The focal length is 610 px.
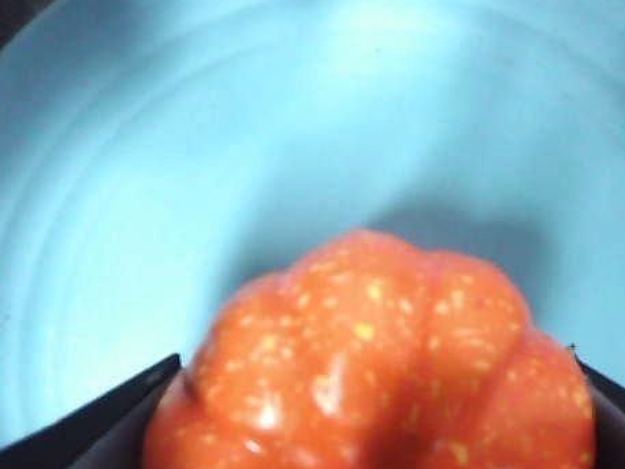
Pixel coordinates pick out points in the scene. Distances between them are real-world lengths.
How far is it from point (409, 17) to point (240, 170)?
5.3 cm

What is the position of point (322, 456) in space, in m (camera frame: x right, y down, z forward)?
(0.001, 0.032, 0.087)

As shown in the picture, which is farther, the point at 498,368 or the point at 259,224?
the point at 259,224

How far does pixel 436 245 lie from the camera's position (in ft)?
0.480

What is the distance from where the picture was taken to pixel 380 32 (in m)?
0.142

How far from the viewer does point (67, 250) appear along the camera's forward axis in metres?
0.151

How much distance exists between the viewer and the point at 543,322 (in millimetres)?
144

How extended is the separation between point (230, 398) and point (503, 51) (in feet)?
0.324

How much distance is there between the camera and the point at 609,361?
14.2 centimetres

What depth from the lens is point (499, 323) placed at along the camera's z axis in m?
0.097

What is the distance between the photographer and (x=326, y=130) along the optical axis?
0.148 metres

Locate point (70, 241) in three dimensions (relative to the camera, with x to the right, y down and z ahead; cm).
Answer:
(-5.6, 0.2, 15.0)

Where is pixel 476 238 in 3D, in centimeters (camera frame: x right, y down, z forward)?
(3.9, 0.1, 14.5)

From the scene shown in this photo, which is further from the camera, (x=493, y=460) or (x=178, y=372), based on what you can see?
(x=178, y=372)

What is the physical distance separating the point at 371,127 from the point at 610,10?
57 millimetres

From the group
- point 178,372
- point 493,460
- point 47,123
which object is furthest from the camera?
point 47,123

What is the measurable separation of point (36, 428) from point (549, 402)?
11.9 cm

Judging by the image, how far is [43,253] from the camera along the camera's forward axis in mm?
149

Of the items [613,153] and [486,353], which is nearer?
[486,353]

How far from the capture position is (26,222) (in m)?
0.147

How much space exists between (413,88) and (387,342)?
0.076 m

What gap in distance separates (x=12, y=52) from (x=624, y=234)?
138 mm

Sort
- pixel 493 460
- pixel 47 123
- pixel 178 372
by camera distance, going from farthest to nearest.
pixel 47 123 > pixel 178 372 > pixel 493 460
